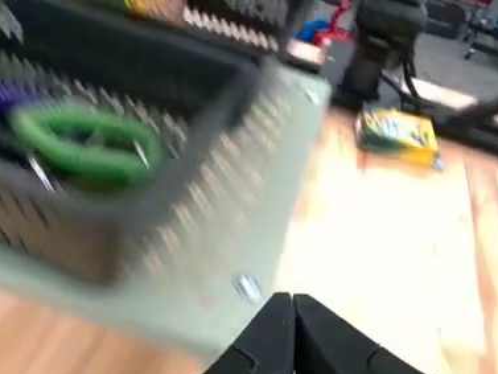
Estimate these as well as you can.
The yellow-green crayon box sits 54.0 cm from the camera.
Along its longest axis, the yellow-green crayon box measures 10.6 cm.
